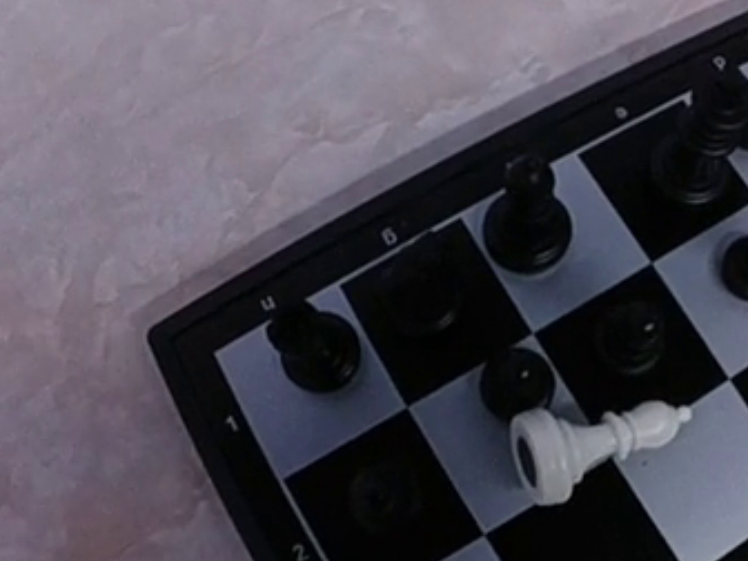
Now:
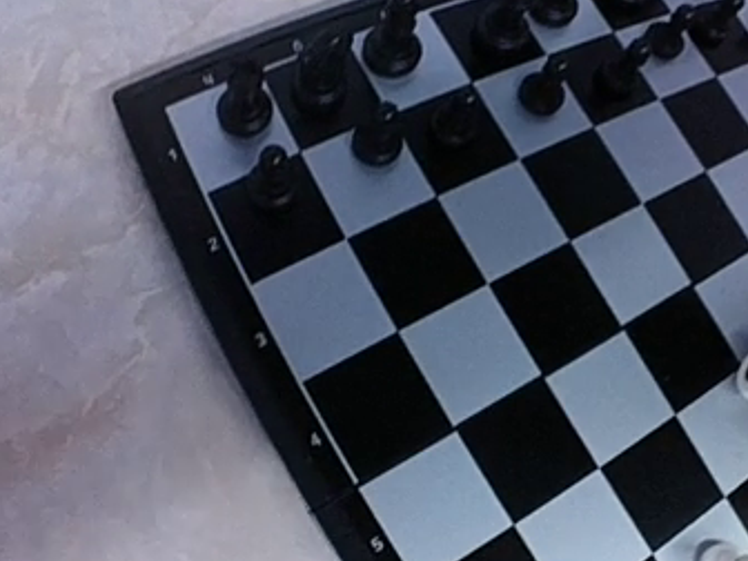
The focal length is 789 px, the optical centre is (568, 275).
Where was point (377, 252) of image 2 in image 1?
[530, 551]
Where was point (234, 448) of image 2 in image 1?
out of view
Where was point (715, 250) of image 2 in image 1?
out of view
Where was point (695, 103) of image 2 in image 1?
out of view
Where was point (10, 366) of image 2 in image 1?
out of view
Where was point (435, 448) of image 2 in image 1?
out of view
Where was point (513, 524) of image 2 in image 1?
out of view
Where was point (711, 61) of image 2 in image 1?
out of view
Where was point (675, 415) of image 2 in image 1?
out of view
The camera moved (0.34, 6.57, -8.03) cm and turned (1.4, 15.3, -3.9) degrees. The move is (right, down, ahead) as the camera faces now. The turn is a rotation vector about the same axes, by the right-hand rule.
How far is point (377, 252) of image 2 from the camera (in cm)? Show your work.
Same point in image 1: (530, 551)
Lens distortion: too large to triangulate
Depth by eye ≈ 22.8 cm
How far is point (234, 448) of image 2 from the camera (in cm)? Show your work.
Same point in image 1: out of view, so can't triangulate
Depth by eye ≈ 21.1 cm
